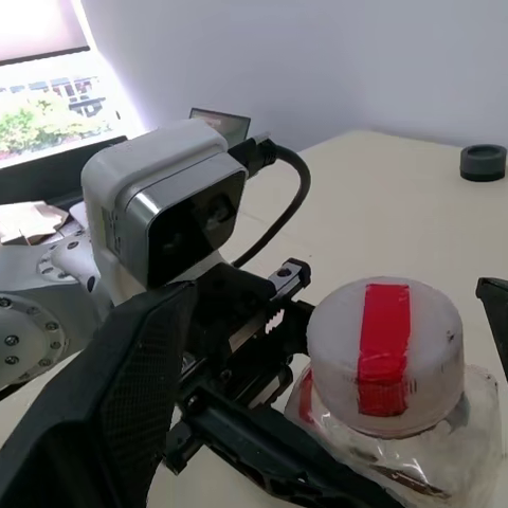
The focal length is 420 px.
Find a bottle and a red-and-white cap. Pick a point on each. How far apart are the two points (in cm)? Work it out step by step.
Bottle: pixel (387, 394), depth: about 8.7 cm
Red-and-white cap: pixel (384, 336), depth: about 9.1 cm
Difference across the image: about 1.2 cm
Depth difference = 9.1 - 8.7 = 0.4 cm
Straight-line distance = sqrt(difference across the image^2 + depth difference^2) = sqrt(1.2^2 + 0.4^2) = 1.3 cm
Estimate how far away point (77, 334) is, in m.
0.219
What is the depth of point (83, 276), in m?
0.207
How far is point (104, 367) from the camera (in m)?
0.063
